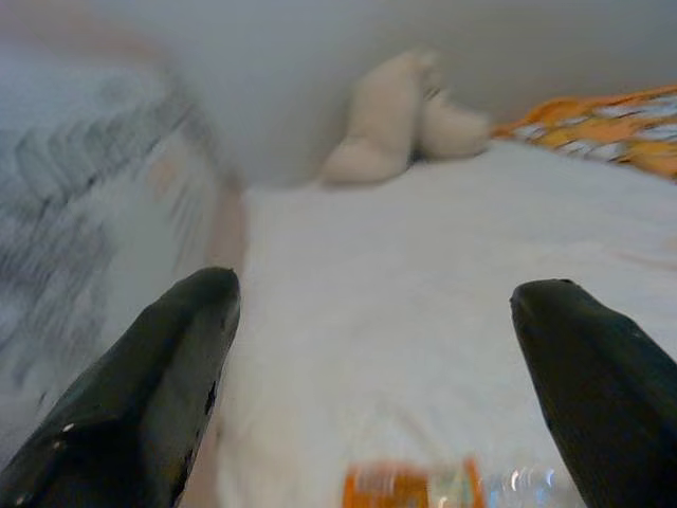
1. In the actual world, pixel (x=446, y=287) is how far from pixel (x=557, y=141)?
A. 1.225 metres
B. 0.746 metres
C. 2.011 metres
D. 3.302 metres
B. 0.746 metres
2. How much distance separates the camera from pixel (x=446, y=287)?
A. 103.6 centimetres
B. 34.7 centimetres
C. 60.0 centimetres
C. 60.0 centimetres
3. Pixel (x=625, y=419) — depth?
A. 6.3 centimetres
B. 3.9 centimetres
A. 6.3 centimetres
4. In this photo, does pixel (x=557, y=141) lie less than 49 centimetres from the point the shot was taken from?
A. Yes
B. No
B. No
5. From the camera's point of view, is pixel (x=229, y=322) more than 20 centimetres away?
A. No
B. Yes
A. No
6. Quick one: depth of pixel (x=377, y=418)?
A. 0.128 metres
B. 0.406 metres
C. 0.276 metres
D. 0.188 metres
B. 0.406 metres
